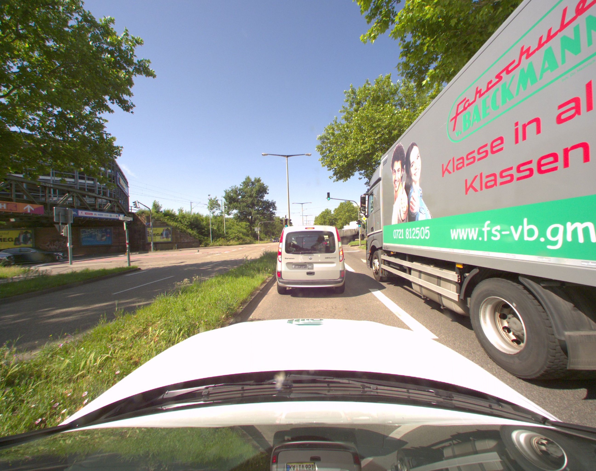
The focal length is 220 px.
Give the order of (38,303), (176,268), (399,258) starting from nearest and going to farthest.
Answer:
(399,258) < (38,303) < (176,268)

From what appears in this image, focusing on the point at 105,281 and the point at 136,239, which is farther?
the point at 136,239

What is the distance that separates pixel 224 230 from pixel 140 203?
2743cm

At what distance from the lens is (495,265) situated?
17.1ft

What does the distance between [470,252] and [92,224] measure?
48578 millimetres

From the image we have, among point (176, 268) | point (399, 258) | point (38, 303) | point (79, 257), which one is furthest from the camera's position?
point (79, 257)

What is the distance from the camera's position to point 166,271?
12.0m

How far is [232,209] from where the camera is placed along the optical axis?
72.1m

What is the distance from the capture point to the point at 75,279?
9.58 meters

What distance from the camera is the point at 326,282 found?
5.33m

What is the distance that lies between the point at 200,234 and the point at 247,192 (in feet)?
94.0

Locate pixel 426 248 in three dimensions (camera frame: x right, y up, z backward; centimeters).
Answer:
(226, -26, -407)

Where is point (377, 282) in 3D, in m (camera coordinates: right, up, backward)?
(2.32, -1.48, -6.90)

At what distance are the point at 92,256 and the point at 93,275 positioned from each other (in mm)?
24762

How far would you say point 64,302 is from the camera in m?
6.36

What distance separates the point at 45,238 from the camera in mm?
31933

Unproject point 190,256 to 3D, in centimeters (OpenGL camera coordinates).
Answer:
(-1164, -228, -2321)

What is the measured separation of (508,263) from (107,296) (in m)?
11.0

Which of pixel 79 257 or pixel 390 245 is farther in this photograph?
pixel 79 257

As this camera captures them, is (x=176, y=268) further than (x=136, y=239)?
No

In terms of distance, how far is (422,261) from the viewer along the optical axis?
14.9ft

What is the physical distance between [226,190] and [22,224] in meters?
44.6

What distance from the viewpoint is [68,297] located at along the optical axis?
6.96 metres
